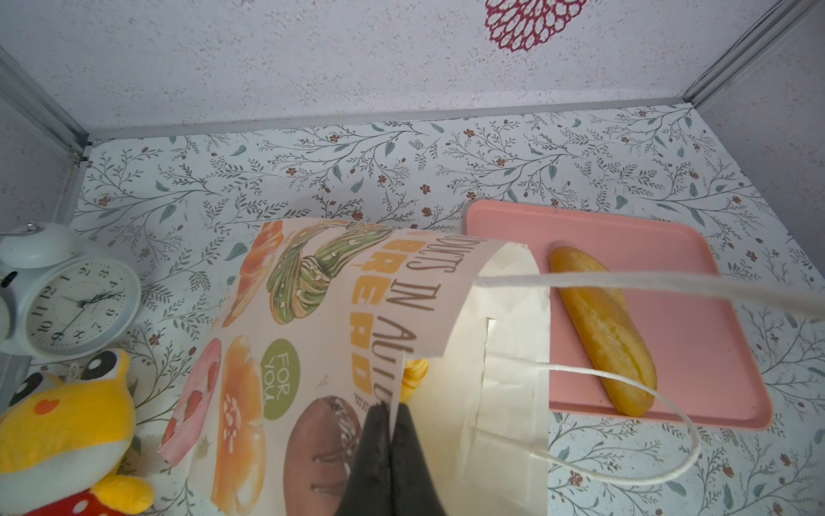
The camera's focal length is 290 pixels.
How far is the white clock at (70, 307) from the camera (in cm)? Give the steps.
Physical size ≈ 12.3 cm
Edge pixels: (70, 229), (70, 359)
Apparent size = 359 − 229 = 130 px
Depth = focal length × physical size / apparent size = 290 × 12.3 / 130 = 27.4 cm
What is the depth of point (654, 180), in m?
0.51
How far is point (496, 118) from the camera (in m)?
0.54
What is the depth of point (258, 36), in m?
0.41
